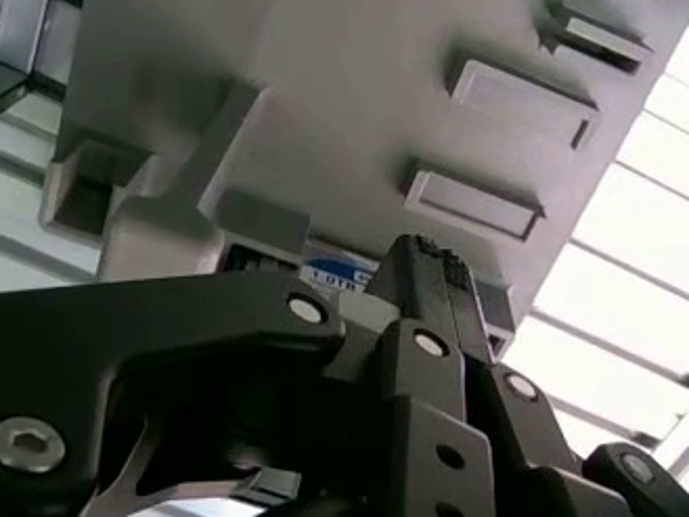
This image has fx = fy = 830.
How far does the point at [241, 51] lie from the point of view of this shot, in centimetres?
33.3 cm
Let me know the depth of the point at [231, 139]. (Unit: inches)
11.3 in
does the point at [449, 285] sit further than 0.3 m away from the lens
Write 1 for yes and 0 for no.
0
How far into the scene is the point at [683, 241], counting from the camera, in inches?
14.4 in
